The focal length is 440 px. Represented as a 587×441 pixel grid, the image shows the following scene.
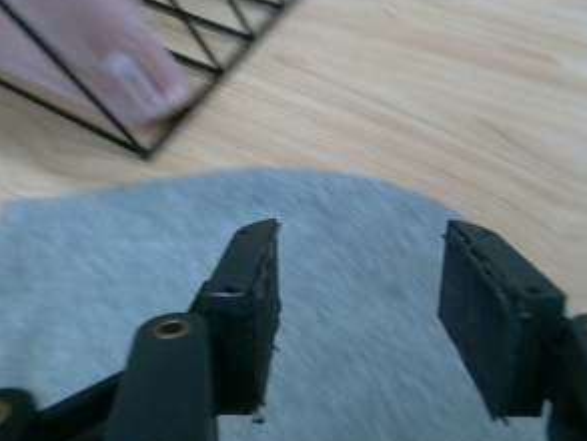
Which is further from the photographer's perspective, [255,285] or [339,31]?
[339,31]

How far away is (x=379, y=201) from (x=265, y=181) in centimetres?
5.2

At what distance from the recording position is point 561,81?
0.22 meters

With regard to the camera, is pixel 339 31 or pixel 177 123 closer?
pixel 177 123

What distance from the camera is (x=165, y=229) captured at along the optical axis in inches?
7.73

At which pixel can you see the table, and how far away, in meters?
(523, 107), 0.212 meters

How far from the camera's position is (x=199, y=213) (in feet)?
0.65

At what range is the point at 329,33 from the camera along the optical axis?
0.25m

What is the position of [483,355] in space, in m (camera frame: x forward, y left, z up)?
(0.079, -0.036, -0.025)

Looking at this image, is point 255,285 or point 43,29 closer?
point 255,285

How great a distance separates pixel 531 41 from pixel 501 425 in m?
0.20

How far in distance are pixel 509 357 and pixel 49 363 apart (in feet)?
0.55

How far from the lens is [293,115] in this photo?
0.741 feet

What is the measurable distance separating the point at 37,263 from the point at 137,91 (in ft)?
0.29

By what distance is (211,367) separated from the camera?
6.4cm

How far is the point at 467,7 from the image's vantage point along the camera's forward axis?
25.2 cm

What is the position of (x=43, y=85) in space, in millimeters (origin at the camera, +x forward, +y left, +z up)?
(253, 139, 75)

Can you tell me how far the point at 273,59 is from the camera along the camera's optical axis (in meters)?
0.25

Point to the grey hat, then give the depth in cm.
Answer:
(149, 277), 18.7 cm
